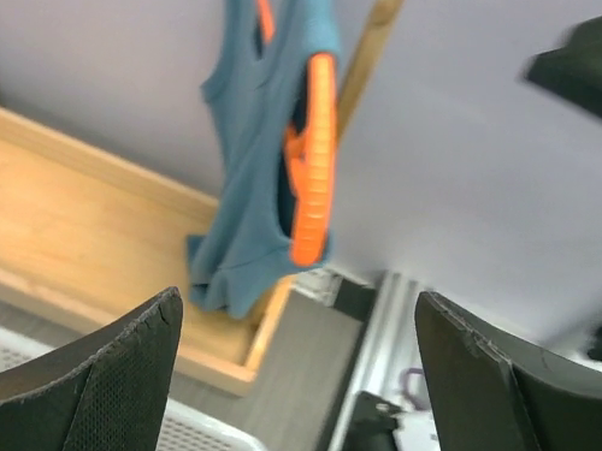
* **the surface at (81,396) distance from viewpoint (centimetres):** 8
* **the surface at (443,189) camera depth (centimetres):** 62
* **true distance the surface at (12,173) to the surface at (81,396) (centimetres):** 73
